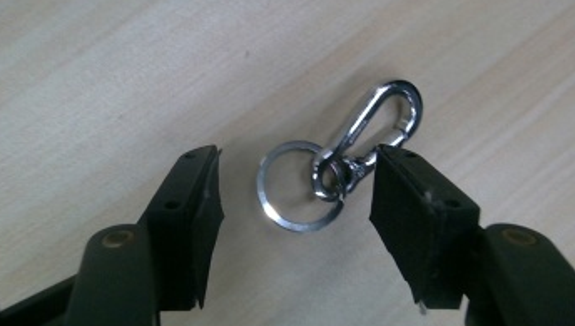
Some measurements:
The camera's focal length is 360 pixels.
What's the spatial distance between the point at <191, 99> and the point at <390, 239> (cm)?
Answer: 7.2
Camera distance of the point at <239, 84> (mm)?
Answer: 118
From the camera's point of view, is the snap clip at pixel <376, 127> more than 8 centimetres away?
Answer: yes
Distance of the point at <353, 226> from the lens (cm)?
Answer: 13.2
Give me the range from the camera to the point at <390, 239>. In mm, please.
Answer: 94
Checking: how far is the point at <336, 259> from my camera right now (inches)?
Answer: 5.2
